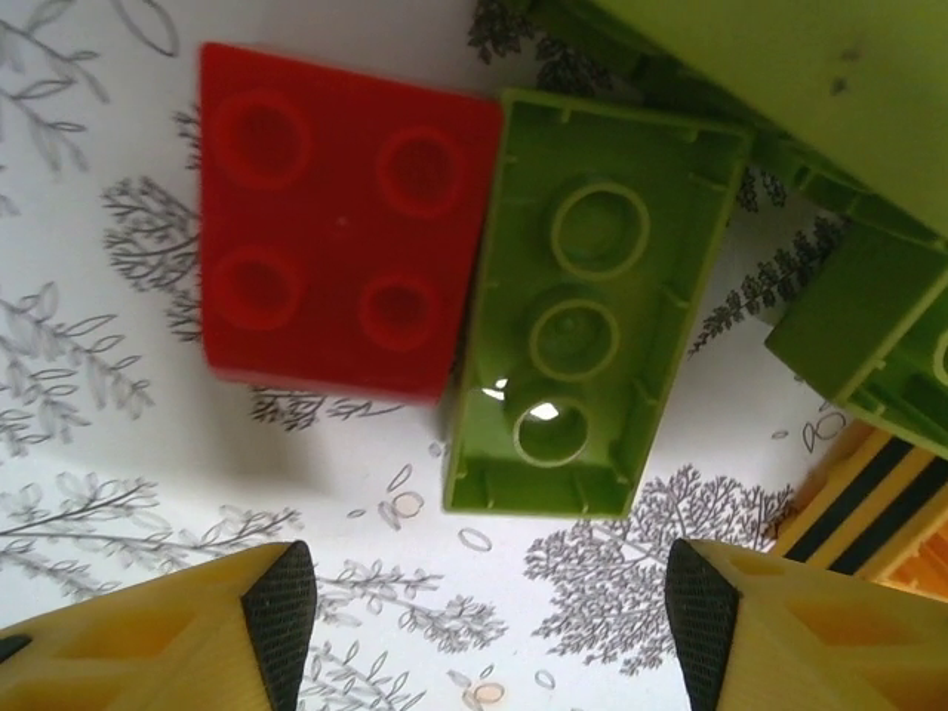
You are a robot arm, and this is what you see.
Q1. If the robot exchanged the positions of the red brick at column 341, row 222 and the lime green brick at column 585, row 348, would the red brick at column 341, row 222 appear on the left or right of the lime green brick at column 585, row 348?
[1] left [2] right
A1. 2

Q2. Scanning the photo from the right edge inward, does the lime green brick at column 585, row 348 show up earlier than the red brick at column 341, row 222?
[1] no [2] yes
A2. 2

